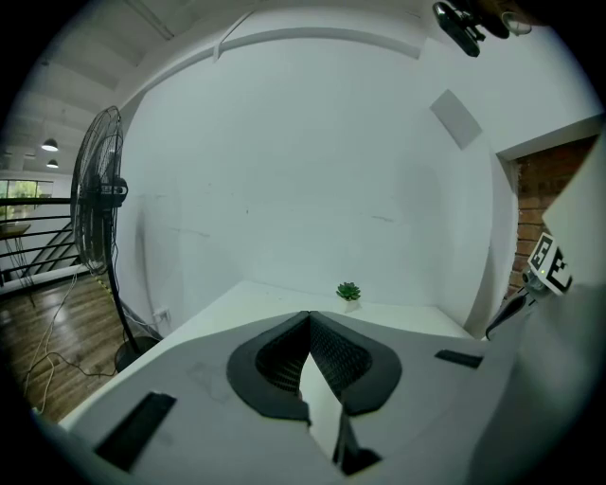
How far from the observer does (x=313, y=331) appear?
3.42 inches

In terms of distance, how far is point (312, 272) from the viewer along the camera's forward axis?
48.1cm

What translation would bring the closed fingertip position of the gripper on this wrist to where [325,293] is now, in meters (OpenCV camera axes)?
(0.060, 0.124, 0.374)

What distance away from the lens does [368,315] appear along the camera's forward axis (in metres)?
0.385

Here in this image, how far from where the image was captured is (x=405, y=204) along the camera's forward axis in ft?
1.414

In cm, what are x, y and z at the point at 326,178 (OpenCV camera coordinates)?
(6.7, -21.4, 44.9)

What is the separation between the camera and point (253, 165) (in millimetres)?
465

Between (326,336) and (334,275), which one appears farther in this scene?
(334,275)

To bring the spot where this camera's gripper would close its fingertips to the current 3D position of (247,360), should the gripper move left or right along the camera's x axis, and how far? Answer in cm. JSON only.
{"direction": "left", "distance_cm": 3.1}

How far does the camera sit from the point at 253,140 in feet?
1.492

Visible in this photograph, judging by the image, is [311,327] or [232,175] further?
[232,175]

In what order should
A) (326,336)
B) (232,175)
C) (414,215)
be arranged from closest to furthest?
(326,336) < (414,215) < (232,175)

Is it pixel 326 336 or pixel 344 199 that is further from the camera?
pixel 344 199

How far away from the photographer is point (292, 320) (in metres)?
0.085

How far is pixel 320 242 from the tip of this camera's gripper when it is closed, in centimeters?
36.7

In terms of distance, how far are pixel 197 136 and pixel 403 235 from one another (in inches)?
37.65

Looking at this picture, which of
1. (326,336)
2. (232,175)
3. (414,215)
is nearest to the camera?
(326,336)

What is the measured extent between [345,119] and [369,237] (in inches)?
17.29

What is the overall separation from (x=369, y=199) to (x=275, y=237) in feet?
1.129

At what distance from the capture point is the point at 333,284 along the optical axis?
47.8 centimetres

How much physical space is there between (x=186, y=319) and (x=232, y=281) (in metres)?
0.420

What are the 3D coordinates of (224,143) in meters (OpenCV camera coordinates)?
(-0.328, -0.402, 0.465)

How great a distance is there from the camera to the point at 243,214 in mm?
485

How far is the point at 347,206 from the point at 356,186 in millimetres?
77

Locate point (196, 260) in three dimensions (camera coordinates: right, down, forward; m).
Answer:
(-0.467, 0.074, 0.522)

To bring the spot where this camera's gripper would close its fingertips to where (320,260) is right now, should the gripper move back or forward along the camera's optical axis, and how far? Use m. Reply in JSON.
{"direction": "forward", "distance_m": 0.365}

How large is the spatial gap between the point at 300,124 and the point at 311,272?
0.537 meters
